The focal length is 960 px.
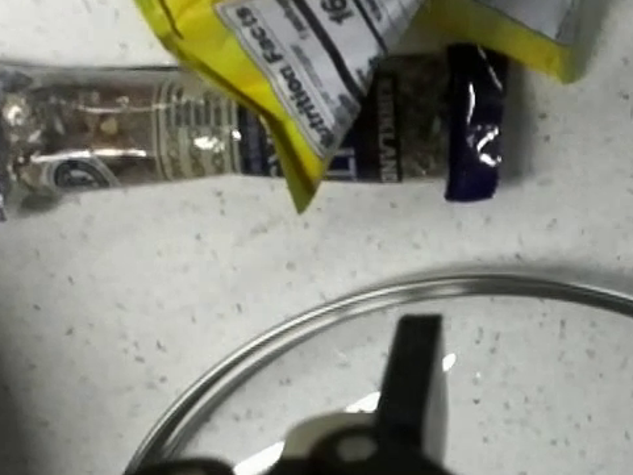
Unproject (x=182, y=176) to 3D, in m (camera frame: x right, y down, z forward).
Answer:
(-0.037, -0.017, 0.288)

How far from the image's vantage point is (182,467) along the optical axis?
114 millimetres

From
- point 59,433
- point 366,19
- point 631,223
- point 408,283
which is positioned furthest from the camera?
point 59,433

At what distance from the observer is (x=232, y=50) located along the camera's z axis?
0.220 meters

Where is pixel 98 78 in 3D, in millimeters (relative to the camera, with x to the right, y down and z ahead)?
(-60, -45, 294)

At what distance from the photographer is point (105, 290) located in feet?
1.075

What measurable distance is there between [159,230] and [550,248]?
122 millimetres

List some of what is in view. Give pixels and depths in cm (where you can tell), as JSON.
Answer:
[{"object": "wrapped snack bar", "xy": [105, 125], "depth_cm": 28.7}, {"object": "round glass lid", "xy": [620, 408]}]

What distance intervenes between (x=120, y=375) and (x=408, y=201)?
0.113 metres

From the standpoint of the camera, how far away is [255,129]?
277 mm

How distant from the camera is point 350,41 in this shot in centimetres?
21.4

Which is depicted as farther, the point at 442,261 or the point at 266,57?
the point at 442,261

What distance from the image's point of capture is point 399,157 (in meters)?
0.275

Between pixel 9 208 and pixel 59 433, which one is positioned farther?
pixel 59 433

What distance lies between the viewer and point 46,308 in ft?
1.095

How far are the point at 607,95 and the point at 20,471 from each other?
234 mm

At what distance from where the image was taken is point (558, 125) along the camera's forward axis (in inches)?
11.09

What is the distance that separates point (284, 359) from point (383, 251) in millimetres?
50
